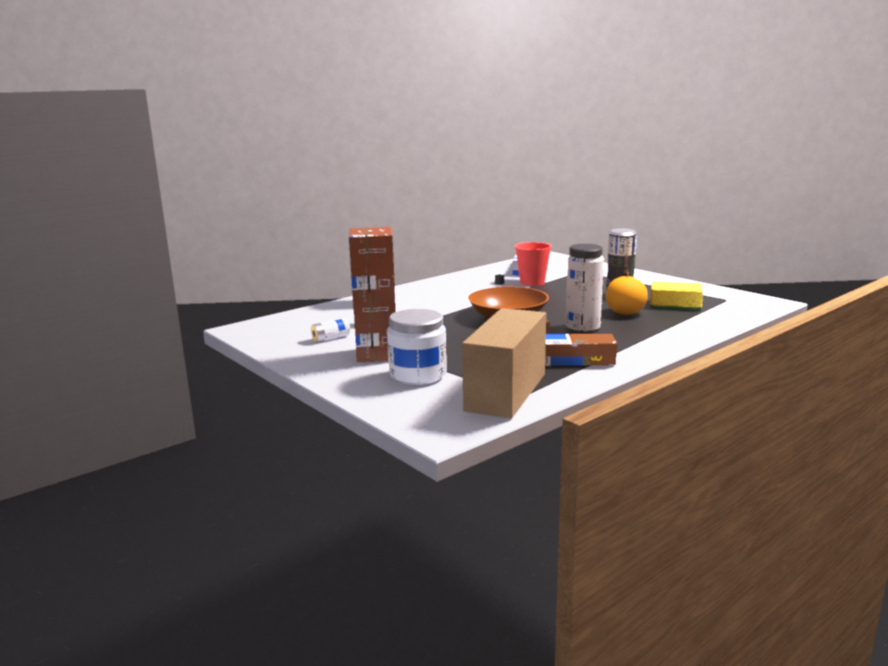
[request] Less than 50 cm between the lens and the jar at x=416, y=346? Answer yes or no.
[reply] no
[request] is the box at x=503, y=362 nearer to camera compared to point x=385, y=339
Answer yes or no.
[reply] yes
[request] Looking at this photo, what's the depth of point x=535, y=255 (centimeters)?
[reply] 155.9
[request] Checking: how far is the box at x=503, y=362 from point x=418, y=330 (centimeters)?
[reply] 16.1
